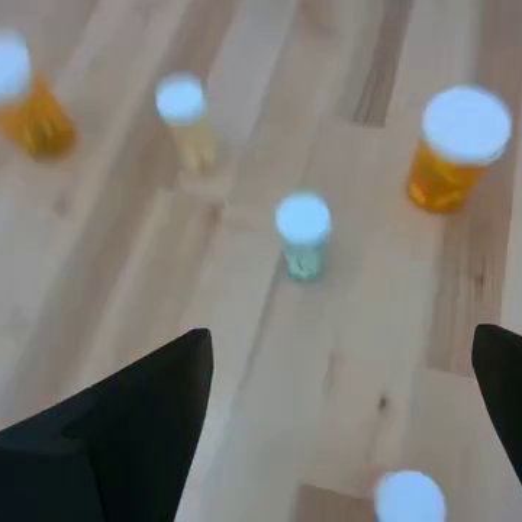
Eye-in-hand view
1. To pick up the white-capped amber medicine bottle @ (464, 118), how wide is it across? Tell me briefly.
I'd estimate 1.5 inches.
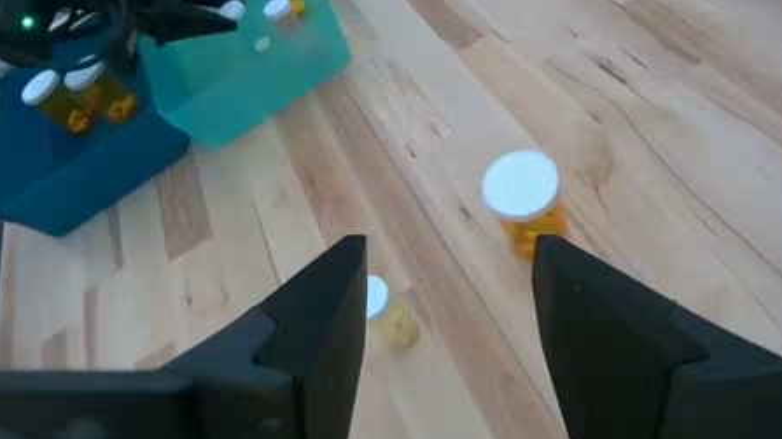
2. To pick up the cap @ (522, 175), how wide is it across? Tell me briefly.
I'd estimate 1.8 inches.
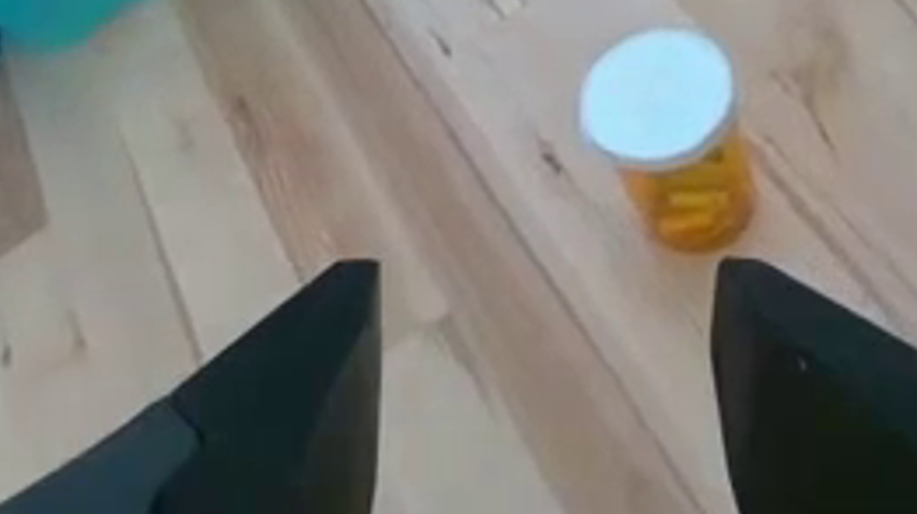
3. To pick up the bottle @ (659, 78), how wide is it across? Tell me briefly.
I'd estimate 1.4 inches.
